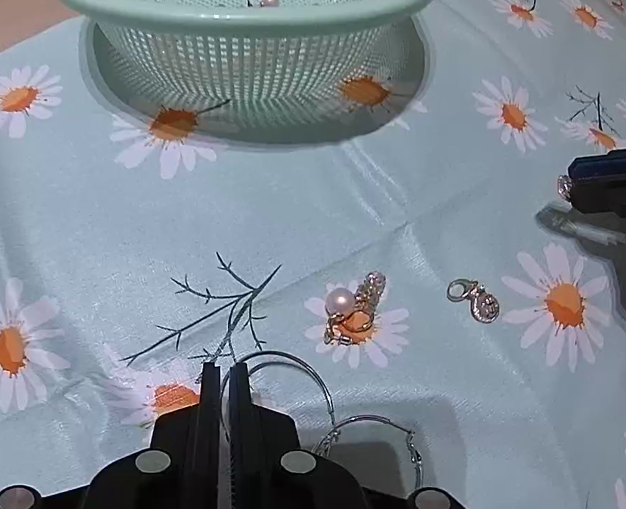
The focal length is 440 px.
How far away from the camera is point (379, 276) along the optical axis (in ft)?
0.60

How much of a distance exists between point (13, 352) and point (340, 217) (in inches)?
5.91

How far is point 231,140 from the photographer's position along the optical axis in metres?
0.20

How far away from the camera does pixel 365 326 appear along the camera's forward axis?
17.1 cm

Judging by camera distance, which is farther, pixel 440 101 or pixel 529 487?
pixel 440 101

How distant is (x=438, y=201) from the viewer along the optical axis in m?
0.20

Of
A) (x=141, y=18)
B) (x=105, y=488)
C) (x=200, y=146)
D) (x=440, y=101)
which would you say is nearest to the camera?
(x=105, y=488)

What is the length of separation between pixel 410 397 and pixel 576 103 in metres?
0.25

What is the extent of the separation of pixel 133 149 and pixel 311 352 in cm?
12.5

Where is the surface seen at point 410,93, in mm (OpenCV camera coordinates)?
(58, -90, 234)

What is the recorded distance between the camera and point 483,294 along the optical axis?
0.18 meters

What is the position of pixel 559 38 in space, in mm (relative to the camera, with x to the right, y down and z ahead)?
(219, -178, 295)

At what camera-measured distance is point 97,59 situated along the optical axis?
21.7cm

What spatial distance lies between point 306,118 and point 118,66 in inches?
4.44

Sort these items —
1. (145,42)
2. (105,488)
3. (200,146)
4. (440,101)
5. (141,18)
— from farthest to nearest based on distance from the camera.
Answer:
(440,101), (200,146), (145,42), (141,18), (105,488)

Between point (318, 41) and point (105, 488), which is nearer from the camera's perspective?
point (105, 488)

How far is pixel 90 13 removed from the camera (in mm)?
138

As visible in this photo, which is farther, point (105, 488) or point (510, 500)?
point (510, 500)

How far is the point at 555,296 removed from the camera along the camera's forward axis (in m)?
0.19

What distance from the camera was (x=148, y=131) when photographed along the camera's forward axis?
0.20m

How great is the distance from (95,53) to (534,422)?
0.979ft

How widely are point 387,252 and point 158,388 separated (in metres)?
0.11

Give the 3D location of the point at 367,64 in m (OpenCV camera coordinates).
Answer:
(0.036, -0.112, 0.243)
